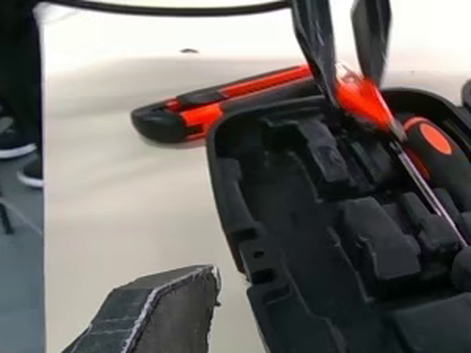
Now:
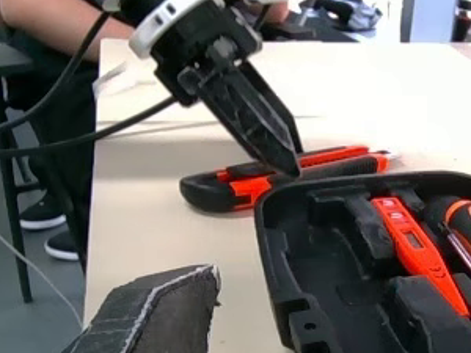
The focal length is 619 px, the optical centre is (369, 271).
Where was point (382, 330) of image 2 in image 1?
[333, 253]
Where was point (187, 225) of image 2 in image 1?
[140, 158]
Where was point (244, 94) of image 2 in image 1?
moved
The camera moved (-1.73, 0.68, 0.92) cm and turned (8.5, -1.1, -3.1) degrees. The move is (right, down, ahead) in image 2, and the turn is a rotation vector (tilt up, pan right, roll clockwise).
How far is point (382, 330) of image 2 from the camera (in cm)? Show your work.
Same point in image 1: (333, 253)
Lens distortion: small
With the camera's turn undone = (333, 253) rotated by (-8.5, 1.1, 3.1) degrees = (343, 344)
Disparity in x = 343 - 382 = -39 px
Pixels from centre = 343 - 369 = -26 px
Depth = (focal length * move right - pixels from centre * move ahead) / disparity = (619 * (-1.73) - (-26) * 0.92) / (-39) = (-1070.87 - (-23.92)) / (-39) = -1046.95 / (-39) = 26.8 cm
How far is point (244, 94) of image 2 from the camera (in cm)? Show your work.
Same point in image 1: it moved, so can't triangulate
Depth ~ 34.6 cm
